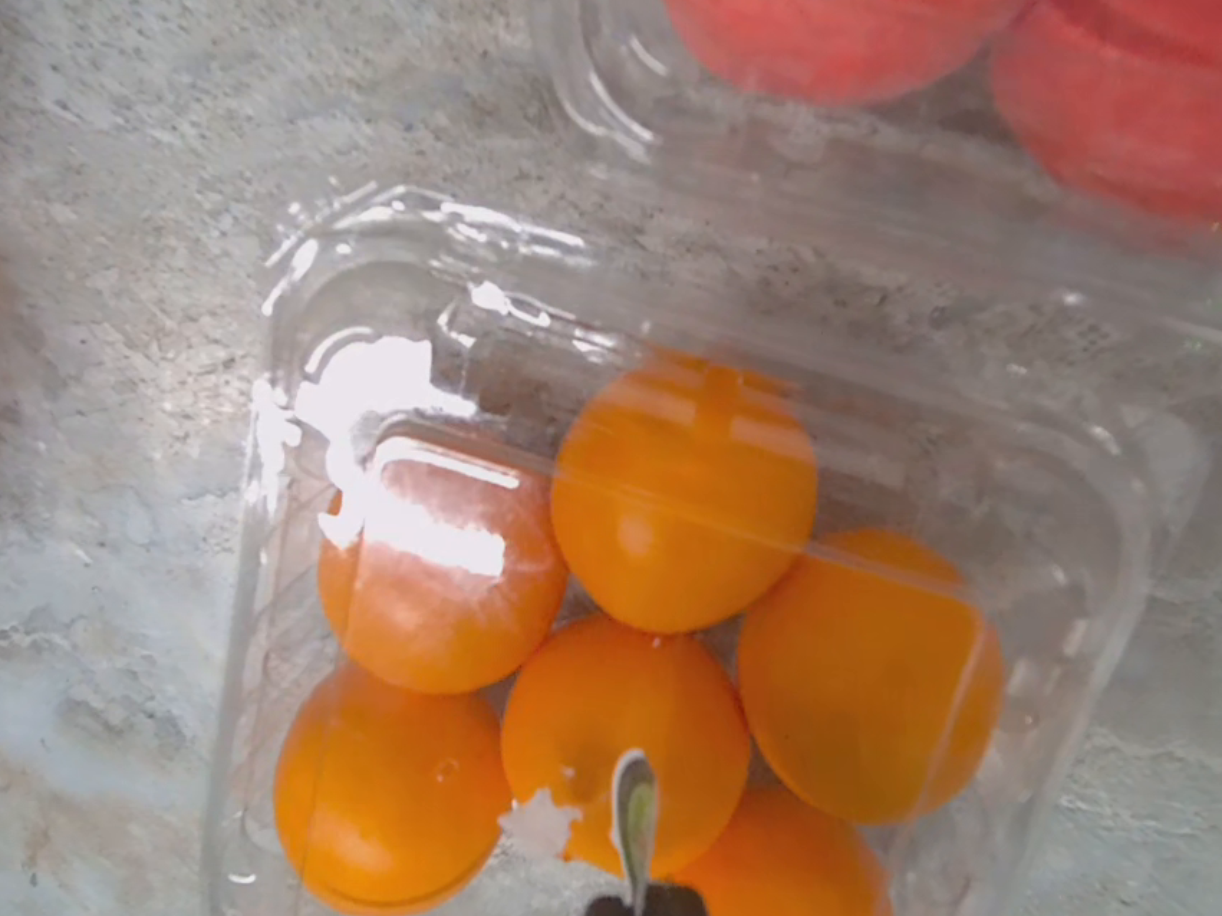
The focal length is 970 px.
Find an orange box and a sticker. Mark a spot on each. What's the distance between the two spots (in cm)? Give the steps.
Orange box: at (685, 665), depth ~ 13.4 cm
Sticker: at (635, 809), depth ~ 12.2 cm
Offset across the image ~ 1.5 cm
Depth offset = 13.4 - 12.2 = 1.2 cm
Straight-line distance = sqrt(offset across the image**2 + depth offset**2) = sqrt(1.5**2 + 1.2**2) = 1.9 cm
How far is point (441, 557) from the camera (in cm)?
13.0
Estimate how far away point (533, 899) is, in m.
0.16
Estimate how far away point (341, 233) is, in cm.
13.8
